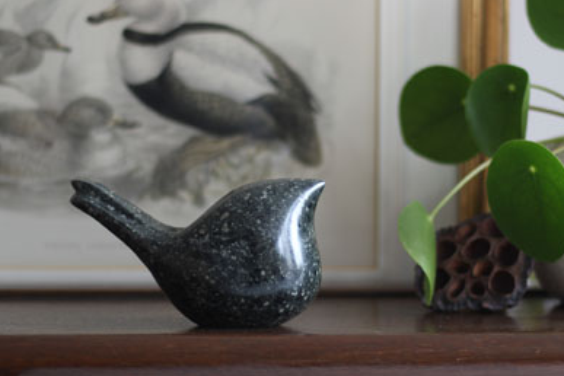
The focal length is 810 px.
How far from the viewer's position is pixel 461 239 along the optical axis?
0.64 m

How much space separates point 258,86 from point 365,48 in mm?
107

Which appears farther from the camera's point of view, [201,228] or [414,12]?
[414,12]

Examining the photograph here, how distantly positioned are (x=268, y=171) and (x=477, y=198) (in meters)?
0.20

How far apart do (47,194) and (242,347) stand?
1.13ft

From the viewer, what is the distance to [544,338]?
505 millimetres

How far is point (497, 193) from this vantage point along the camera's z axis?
0.57 meters

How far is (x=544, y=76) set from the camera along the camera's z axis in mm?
766

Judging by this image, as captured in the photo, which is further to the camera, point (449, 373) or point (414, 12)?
point (414, 12)

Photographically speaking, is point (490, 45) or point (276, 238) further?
point (490, 45)

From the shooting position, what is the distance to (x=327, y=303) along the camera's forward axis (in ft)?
2.35

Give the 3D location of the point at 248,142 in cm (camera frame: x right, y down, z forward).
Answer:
(-3, -4, 77)

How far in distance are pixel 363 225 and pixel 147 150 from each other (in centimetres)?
21

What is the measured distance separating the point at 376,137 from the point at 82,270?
11.9 inches

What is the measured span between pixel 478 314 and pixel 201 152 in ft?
0.98

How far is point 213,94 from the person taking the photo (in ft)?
2.50

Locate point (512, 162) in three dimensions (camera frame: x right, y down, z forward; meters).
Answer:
(0.16, -0.02, 0.55)

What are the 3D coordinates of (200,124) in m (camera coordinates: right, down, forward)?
(-0.08, -0.06, 0.77)

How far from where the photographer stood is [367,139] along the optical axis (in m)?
0.77

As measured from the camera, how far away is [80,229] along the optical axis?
769 millimetres

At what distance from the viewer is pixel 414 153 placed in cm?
75
